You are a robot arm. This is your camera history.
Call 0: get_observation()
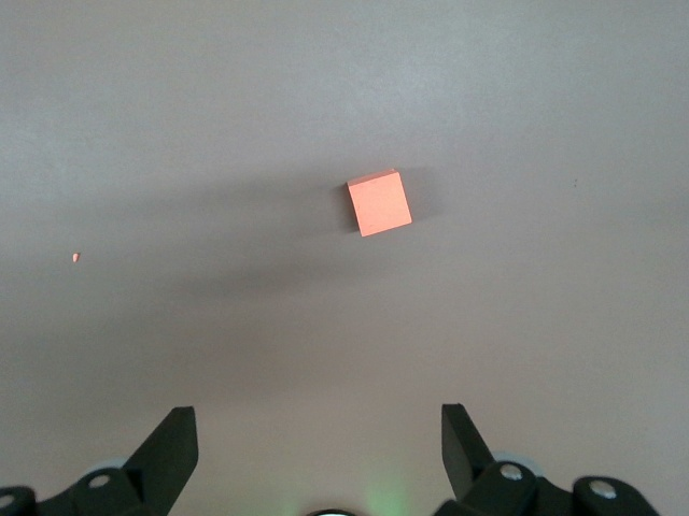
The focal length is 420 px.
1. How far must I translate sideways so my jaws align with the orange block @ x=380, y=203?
right by 2.0 in
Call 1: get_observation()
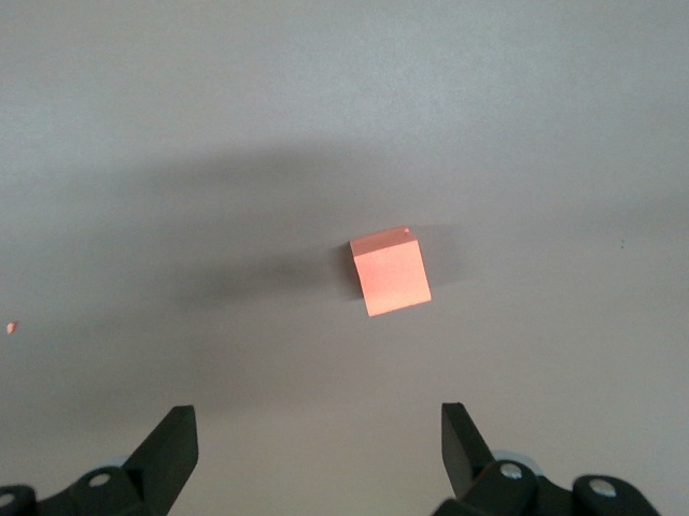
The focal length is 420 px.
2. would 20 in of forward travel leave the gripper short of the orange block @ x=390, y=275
no
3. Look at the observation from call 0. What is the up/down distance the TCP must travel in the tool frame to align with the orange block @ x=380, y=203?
up by 3.4 in
